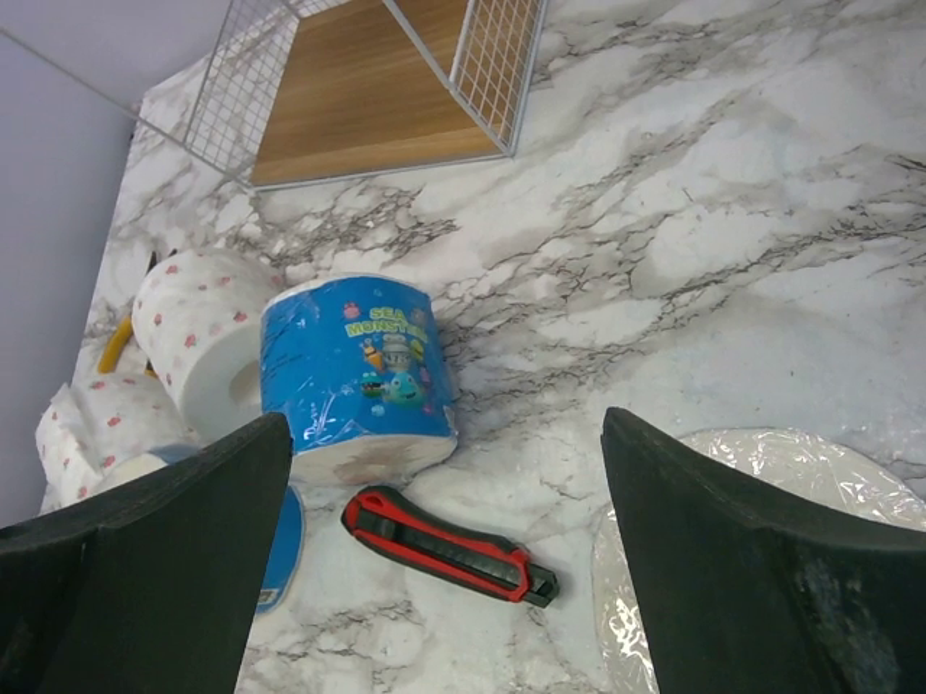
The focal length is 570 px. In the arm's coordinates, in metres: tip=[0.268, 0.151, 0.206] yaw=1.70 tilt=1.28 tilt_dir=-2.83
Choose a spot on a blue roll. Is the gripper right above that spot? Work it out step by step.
Blue roll: at (355, 375)
Spot straight below the gripper: (648, 492)
Gap right in the image ≈ -0.121 m
Gap up in the image ≈ 0.061 m
Image right, in the arm's axes = (cos(yaw), sin(yaw)) = (cos(1.70), sin(1.70)) = (-0.129, 0.992)
Image up, in the arm's axes = (-sin(yaw), cos(yaw)) = (-0.992, -0.129)
Move = gap right × image right + gap up × image up = -0.121 × (-0.129, 0.992) + 0.061 × (-0.992, -0.129) = (-0.045, -0.128) m
Goal = tip + move = (0.268, 0.151) + (-0.045, -0.128) = (0.223, 0.023) m
Distance to move = √((-0.045)² + (-0.128)²) = 0.136 m
Lined up (within 0.02 m)? 0.136 ≥ 0.02, so no
